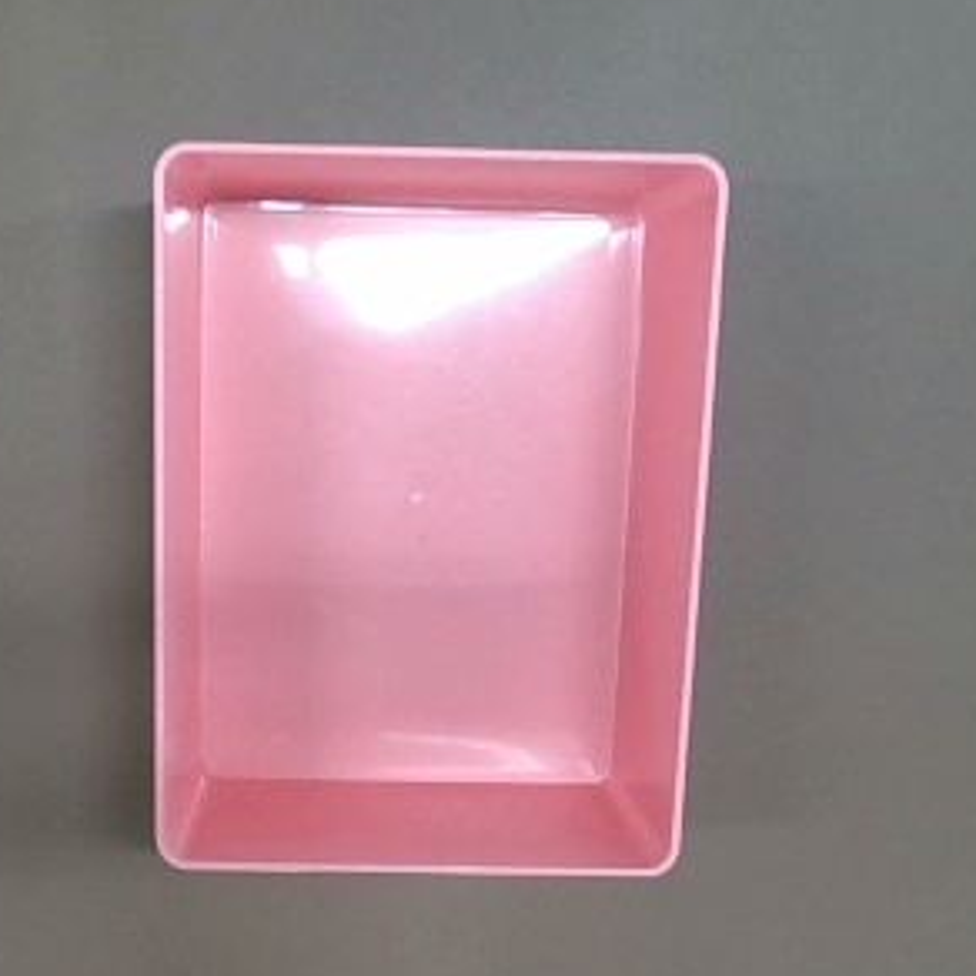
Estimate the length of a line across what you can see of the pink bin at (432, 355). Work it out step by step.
Physical size ~ 32.4 cm
Edges: (427, 869), (443, 150)
Apparent size = sqrt((443 - 427)**2 + (869 - 150)**2) = 719 px
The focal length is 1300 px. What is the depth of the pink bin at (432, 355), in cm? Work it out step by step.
Depth = focal length * physical size / apparent size = 1300 * 32.4 / 719 = 58.6 cm
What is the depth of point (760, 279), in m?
0.638
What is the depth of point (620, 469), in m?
0.657
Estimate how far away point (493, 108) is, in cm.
62.4
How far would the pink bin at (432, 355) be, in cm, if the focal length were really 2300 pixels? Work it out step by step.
Depth = focal length * physical size / apparent size = 2300 * 32.4 / 719 = 103.6 cm
